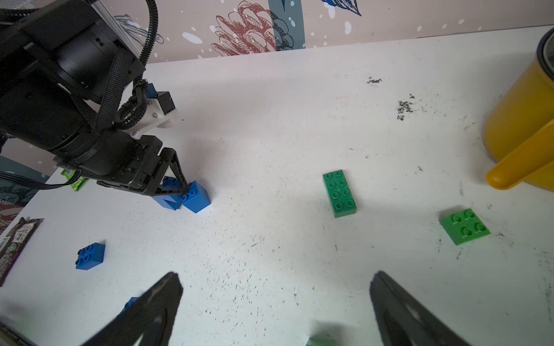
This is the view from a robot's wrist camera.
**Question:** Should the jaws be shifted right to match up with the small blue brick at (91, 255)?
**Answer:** no

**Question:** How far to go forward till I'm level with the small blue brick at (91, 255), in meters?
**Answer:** Around 0.176 m to go.

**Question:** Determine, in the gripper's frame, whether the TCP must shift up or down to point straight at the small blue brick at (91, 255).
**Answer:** In the tool frame, the vertical direction toward the small blue brick at (91, 255) is down.

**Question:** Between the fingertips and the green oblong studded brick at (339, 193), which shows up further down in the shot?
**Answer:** In the shot, the fingertips appear further down.

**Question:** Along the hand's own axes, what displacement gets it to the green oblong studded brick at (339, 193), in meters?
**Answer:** The gripper should go 0.093 m right, 0.071 m down and 0.184 m forward.

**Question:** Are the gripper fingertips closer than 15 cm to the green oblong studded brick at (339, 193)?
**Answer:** no

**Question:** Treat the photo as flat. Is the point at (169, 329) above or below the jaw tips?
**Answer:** The point at (169, 329) appears below the jaw tips in the photo.

